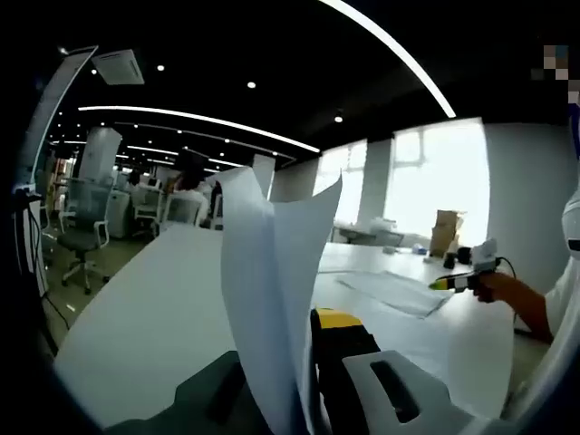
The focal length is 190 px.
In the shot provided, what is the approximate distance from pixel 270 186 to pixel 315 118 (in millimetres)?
3425

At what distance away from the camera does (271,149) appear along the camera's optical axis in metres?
5.562

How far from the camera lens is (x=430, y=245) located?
1503mm

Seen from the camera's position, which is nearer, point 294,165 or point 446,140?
point 446,140

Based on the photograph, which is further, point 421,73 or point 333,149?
point 333,149

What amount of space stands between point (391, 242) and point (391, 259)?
1.347 m

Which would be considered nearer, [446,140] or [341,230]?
[446,140]

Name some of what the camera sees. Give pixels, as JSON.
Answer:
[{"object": "tabletop", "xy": [154, 317]}]

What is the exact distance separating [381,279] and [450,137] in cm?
277.9

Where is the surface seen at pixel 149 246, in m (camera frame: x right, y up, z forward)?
(-0.468, -0.085, 0.418)

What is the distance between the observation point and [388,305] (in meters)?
0.374

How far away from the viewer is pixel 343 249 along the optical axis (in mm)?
1139

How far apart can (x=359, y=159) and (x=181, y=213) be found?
3.443 metres

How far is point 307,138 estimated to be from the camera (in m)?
4.599

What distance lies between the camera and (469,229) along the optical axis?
1777 mm

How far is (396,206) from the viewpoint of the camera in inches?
114.51

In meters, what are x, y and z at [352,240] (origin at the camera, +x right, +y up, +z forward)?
(0.769, -0.384, 3.244)

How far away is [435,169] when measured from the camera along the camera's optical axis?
7.618ft
